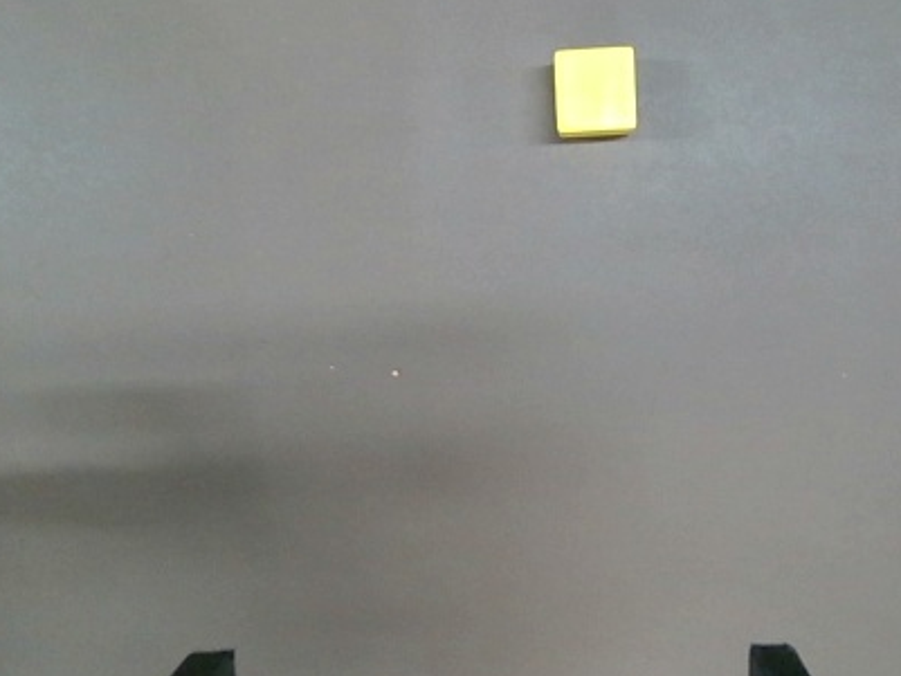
width (the yellow block) (inches): 1.9
measured depth of the yellow block (inches): 21.1
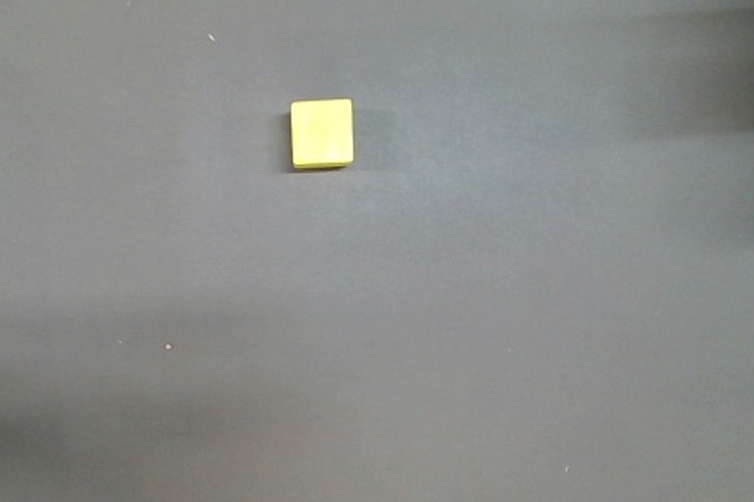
measured depth of the yellow block (inches): 21.3
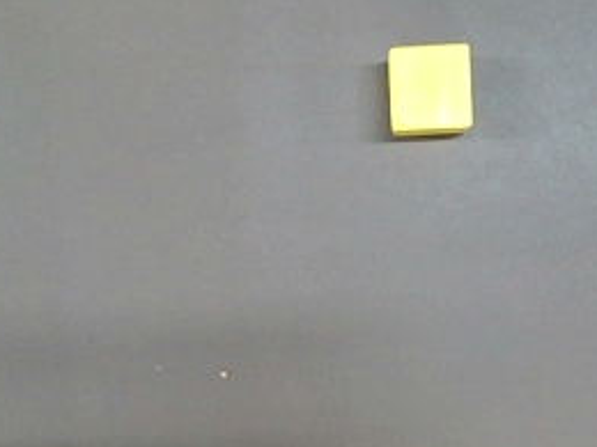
measured depth of the yellow block (inches): 21.2
